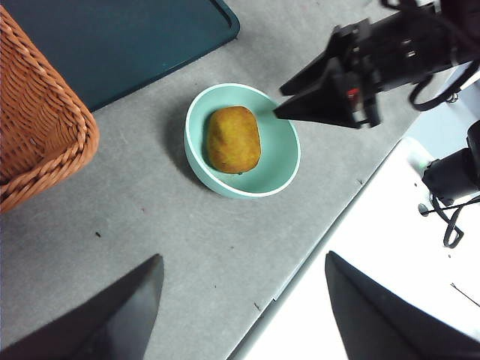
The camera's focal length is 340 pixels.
Measured left/right from the fingertips, the yellow-brown fruit at (233, 139) sits 13 millimeters to the left.
The TCP must translate sideways to align with the bowl at (280, 168), by 36 millimeters to the right.
The forward offset of the yellow-brown fruit at (233, 139) from the gripper's fingertips along the gripper's pointing direction is 216 millimeters.
The approach depth from the fingertips to the bowl at (280, 168) is about 232 millimeters.
